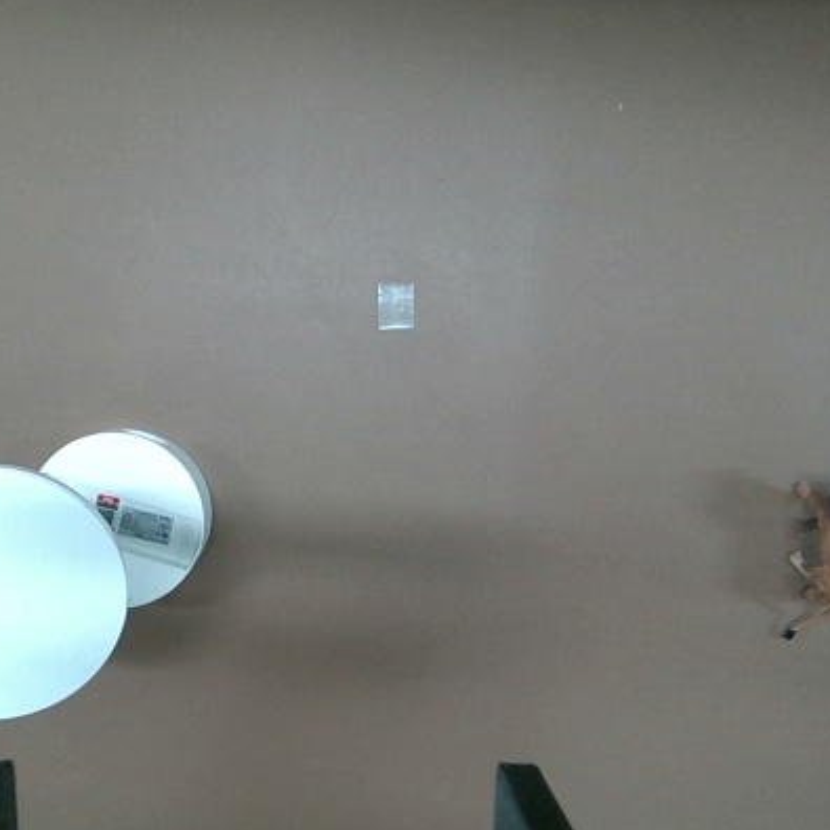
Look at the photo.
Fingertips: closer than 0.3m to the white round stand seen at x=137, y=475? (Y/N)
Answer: N
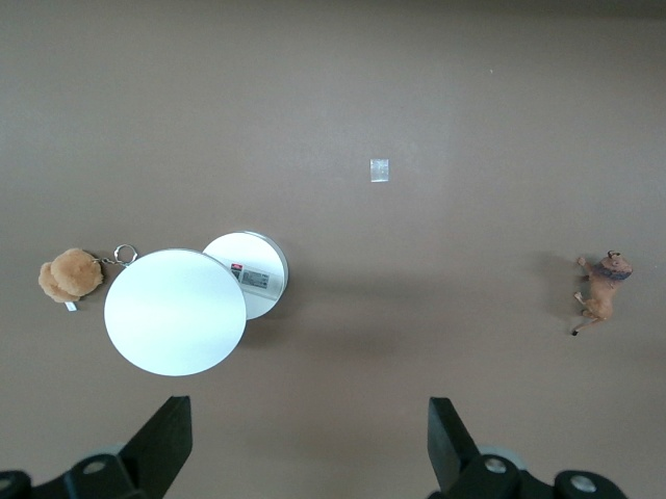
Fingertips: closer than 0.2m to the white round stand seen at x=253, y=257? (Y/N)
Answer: N
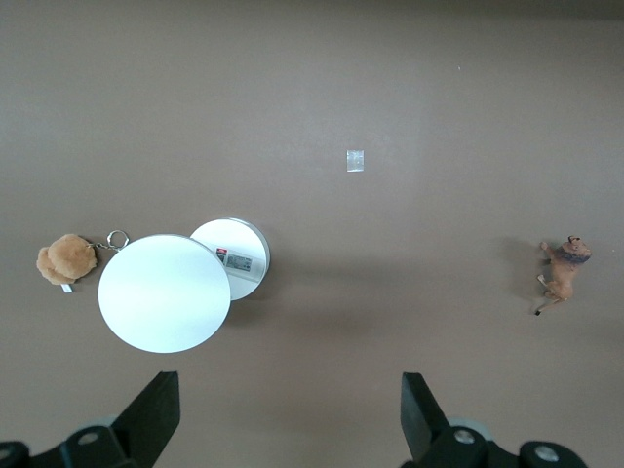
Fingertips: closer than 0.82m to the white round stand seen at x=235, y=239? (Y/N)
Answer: Y
